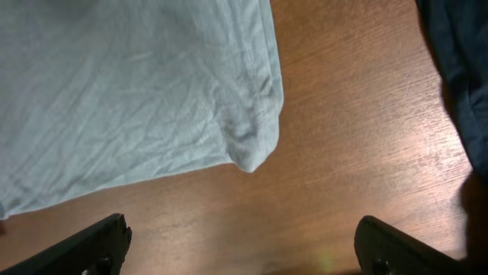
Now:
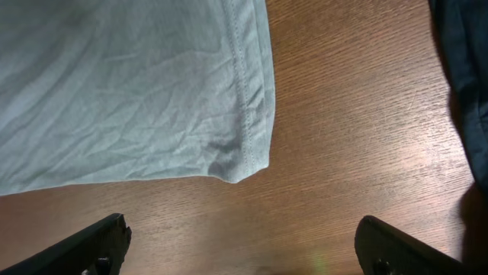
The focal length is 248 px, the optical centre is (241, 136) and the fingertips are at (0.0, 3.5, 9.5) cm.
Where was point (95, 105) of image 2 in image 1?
[120, 106]
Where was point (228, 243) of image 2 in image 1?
[235, 239]
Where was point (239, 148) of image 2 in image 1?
[255, 135]
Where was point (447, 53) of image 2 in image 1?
[436, 46]
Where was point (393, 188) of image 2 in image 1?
[393, 179]
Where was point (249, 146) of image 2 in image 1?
[265, 133]
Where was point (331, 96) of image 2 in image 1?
[329, 91]
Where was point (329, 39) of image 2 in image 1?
[325, 37]
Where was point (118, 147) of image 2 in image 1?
[144, 145]
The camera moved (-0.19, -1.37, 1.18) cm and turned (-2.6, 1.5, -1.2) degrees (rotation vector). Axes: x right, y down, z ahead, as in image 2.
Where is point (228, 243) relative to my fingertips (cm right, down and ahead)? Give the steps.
Same point in image 1: (235, 239)
Lens distortion: small
With the camera's turn undone = (235, 239) rotated by (2.6, -1.5, 1.2) degrees = (227, 226)
Disparity in y = 226 - 243 = -17 px
Pixels from centre = 226 - 136 = 90 px
Depth = (focal length * move down - pixels from centre * move ahead) / disparity = (248 * (-1.37) - 90 * 1.18) / (-17) = (-339.76 - 106.2) / (-17) = -445.96 / (-17) = 26.2 cm
Right of the camera = (x - centre x) * depth / focal length = (228 - 241) * 26.2 / 248 = -1.4 cm
Down from the camera = (y - centre y) * depth / focal length = (243 - 136) * 26.2 / 248 = 11.3 cm
Offset = (right, down, depth) - fingertips = (-1.4, 11.3, 26.2) - (0.0, 3.5, 9.5) = (-1.4, 7.8, 16.7) cm
Between the fingers? no
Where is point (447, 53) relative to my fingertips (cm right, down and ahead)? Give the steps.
Same point in image 1: (436, 46)
Lens distortion: small
With the camera's turn undone = (436, 46) rotated by (2.6, -1.5, 1.2) degrees = (431, 39)
Disparity in x = 431 - 447 = -16 px
Pixels from centre = 431 - 241 = 190 px
Depth = (focal length * move right - pixels from centre * move ahead) / disparity = (248 * (-0.19) - 190 * 1.18) / (-16) = (-47.12 - 224.2) / (-16) = -271.32 / (-16) = 17.0 cm
Right of the camera ≈ 14.3 cm
Down from the camera ≈ -5.7 cm
Offset = (right, down, depth) - fingertips = (14.3, -5.7, 17.0) - (0.0, 3.5, 9.5) = (14.3, -9.2, 7.5) cm
Between the fingers? no
